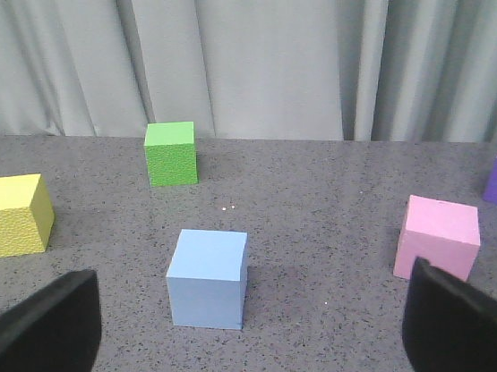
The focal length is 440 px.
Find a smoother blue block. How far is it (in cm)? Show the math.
Location: (207, 276)
Edge pixels: (204, 326), (209, 231)
Apparent size = √((209 − 204)² + (326 − 231)²) = 95 px
Real size ≈ 8.3 cm
Distance = focal length × real size ÷ apparent size = 440 × 8.3 ÷ 95 = 38.4 cm
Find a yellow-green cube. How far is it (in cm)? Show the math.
Location: (10, 215)
Edge pixels: (4, 177), (14, 255)
Apparent size = √((14 − 4)² + (255 − 177)²) = 79 px
Real size ≈ 8.4 cm
Distance = focal length × real size ÷ apparent size = 440 × 8.4 ÷ 79 = 46.8 cm
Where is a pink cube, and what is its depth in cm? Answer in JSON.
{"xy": [440, 232], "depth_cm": 39.5}
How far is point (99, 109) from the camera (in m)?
0.654
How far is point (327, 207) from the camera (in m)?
0.529
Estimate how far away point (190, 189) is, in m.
0.565
